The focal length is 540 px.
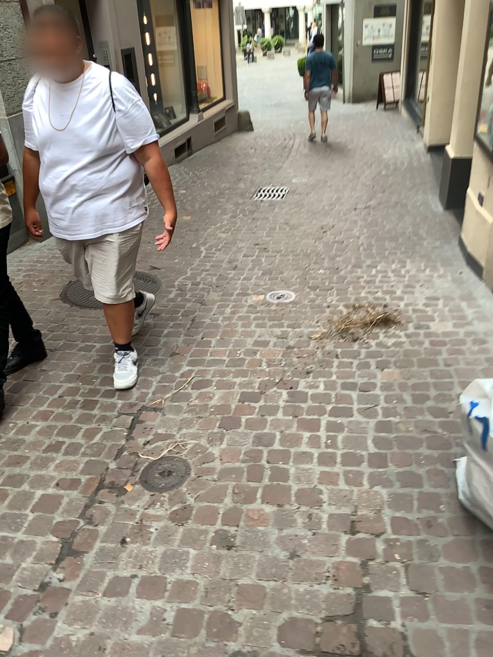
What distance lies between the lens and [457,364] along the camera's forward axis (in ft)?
8.63

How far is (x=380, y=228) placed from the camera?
4.68m

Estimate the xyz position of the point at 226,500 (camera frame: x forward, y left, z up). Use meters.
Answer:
(2.02, 0.07, -0.67)

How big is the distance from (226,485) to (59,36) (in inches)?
74.0

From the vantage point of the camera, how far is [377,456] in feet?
6.98

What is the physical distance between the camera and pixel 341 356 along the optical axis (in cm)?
283

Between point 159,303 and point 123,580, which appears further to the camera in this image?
point 159,303

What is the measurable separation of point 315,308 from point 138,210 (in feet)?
4.39

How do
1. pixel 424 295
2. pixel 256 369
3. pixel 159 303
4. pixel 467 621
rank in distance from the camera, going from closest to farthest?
pixel 467 621 < pixel 256 369 < pixel 424 295 < pixel 159 303

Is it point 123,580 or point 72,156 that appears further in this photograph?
point 72,156

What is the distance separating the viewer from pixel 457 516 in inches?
72.1

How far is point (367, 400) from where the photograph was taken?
8.09ft

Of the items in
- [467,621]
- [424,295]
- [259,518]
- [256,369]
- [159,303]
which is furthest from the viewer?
[159,303]

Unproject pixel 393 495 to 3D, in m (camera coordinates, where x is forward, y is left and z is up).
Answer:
(1.95, -0.53, -0.62)

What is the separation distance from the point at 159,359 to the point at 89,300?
106 cm

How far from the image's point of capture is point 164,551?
1.84 metres

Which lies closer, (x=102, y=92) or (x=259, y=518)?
(x=259, y=518)

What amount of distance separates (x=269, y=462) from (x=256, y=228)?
314 cm

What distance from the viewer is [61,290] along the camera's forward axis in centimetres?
397

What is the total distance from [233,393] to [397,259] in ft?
6.47

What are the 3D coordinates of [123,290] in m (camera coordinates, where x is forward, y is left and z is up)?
(2.82, 0.63, 0.16)

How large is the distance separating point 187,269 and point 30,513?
2477 millimetres

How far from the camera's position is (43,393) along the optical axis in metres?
2.78
